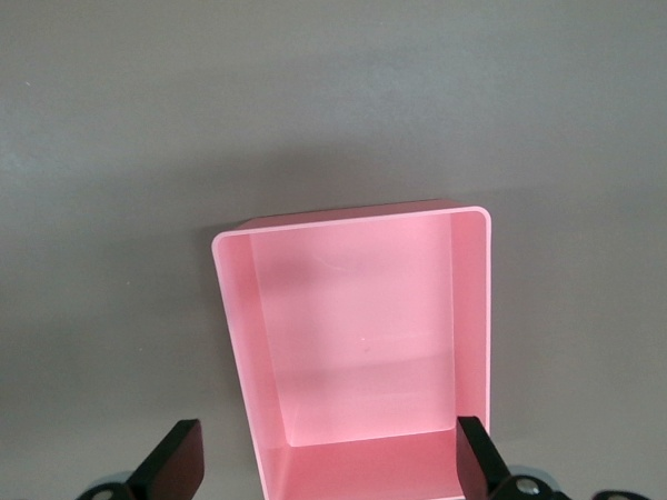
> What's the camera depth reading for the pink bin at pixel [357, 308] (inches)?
20 inches
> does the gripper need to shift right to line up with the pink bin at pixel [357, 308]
Yes
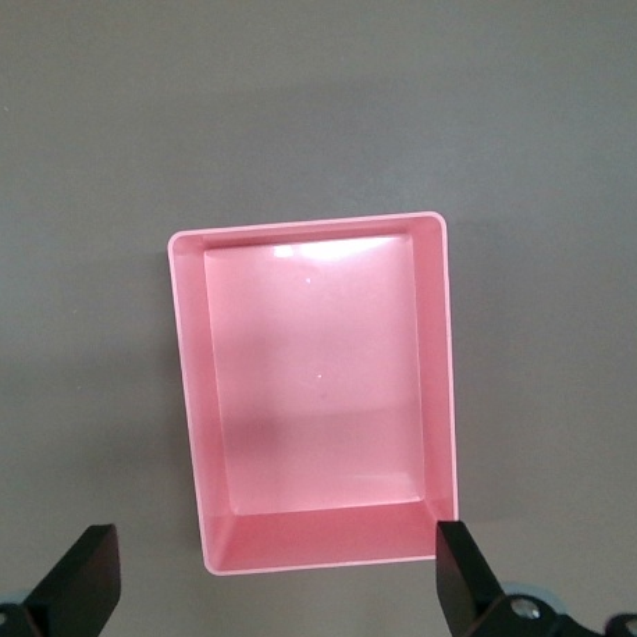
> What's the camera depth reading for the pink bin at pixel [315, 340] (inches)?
23 inches
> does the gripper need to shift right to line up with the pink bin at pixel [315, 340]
Yes
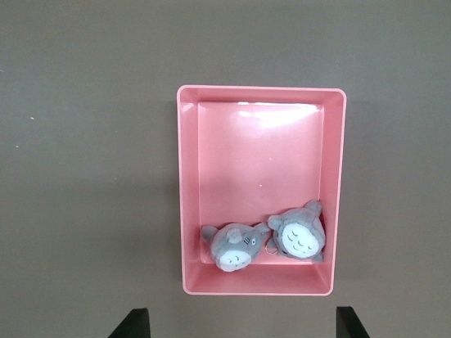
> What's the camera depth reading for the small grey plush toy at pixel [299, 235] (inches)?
20 inches
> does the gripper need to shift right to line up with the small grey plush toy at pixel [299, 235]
Yes
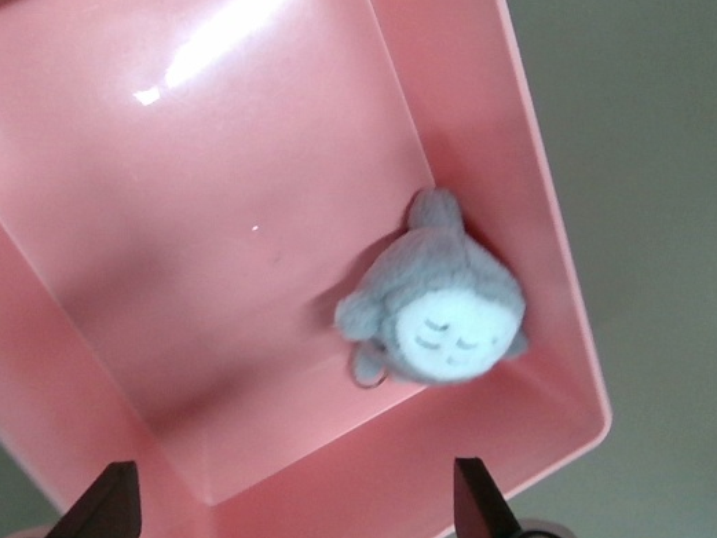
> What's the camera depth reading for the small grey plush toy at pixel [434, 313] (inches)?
10 inches
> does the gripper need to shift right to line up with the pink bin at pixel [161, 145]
No
